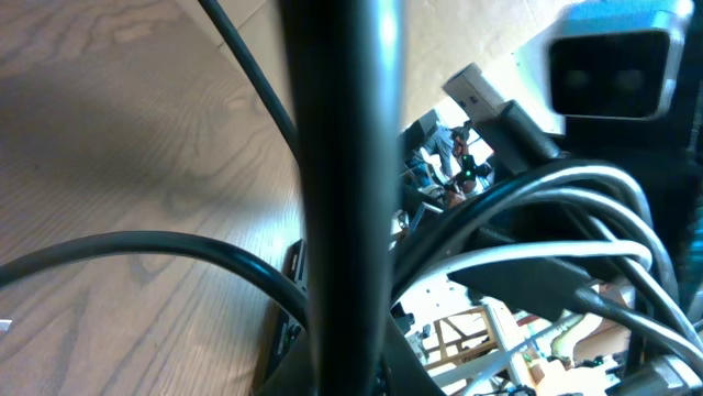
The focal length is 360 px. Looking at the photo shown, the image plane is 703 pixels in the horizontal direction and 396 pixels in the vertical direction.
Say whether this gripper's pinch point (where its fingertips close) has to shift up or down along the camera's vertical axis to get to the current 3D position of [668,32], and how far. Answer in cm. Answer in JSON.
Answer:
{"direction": "up", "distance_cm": 9.1}

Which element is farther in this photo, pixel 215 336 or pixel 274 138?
pixel 274 138

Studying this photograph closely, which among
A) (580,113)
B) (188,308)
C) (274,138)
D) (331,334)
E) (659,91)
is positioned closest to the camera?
(331,334)

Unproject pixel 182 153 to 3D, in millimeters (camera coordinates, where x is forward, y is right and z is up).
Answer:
(496, -240, 62)

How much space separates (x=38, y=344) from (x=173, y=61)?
490mm

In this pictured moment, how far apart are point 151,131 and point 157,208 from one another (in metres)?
0.123

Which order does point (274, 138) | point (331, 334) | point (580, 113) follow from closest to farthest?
point (331, 334), point (580, 113), point (274, 138)

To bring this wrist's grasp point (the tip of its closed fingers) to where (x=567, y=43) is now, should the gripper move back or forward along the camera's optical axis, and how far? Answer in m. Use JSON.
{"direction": "forward", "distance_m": 0.046}

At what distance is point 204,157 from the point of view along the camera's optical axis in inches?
20.98

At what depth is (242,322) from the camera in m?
0.423

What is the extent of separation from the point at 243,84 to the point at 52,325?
622 mm

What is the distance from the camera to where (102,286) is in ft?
1.028

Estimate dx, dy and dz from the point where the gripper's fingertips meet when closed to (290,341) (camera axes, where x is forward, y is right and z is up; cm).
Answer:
(33.6, -7.6, -14.0)

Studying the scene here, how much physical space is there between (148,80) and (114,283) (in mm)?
328

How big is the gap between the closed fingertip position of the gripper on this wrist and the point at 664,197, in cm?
16.7

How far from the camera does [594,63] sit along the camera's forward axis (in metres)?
0.142

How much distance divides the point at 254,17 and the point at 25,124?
0.516m

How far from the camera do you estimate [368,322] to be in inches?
2.39

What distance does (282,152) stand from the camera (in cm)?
76.3

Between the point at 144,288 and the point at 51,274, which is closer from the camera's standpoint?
the point at 51,274

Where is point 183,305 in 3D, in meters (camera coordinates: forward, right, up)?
(0.371, -0.178, -0.112)

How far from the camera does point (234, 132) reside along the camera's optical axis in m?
0.642

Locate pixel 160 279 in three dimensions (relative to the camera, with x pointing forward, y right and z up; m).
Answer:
(0.364, -0.199, -0.084)

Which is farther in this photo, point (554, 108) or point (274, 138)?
point (274, 138)

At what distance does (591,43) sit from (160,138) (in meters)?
0.490

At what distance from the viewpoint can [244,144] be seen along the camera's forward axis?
648mm

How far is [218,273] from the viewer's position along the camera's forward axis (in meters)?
0.433
